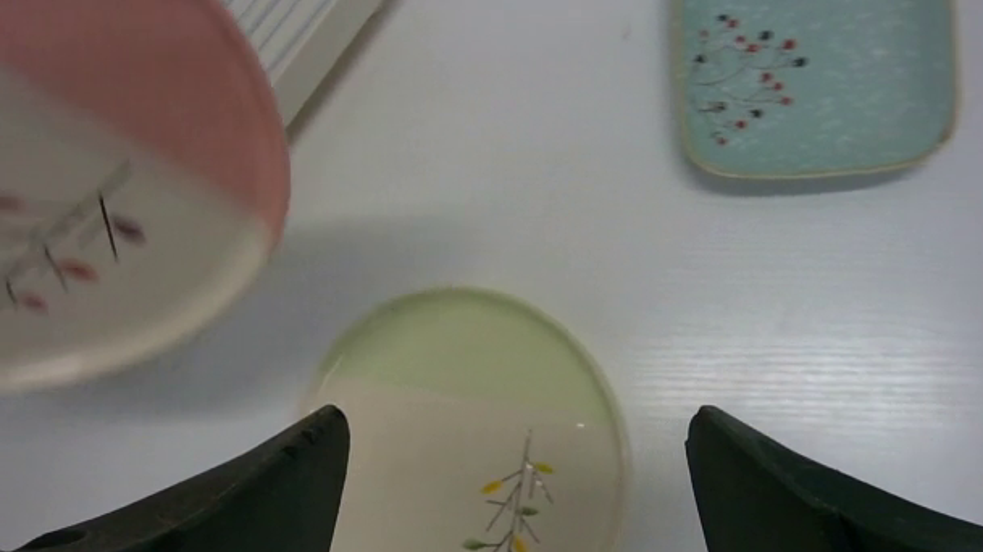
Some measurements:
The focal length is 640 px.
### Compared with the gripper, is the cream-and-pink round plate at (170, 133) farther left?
Yep

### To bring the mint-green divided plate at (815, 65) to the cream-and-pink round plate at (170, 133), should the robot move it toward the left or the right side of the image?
Left

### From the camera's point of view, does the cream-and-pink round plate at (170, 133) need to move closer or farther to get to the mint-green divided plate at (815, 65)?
Farther

